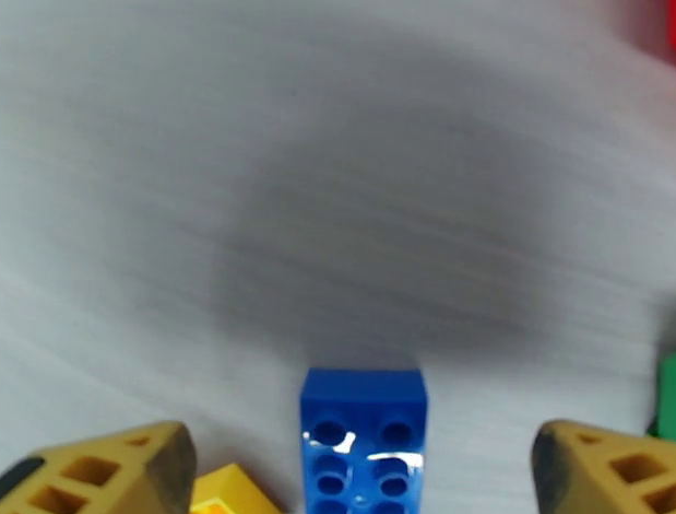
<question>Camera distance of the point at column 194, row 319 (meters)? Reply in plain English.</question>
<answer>The estimated depth of the point at column 194, row 319 from the camera is 0.125 m.</answer>
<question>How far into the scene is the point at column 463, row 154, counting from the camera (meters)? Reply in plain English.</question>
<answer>In this image, the depth of the point at column 463, row 154 is roughly 0.113 m.</answer>
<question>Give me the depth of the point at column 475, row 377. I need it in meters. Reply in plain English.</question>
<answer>The estimated depth of the point at column 475, row 377 from the camera is 0.122 m.</answer>
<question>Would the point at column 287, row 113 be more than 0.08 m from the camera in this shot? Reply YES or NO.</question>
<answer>YES.</answer>
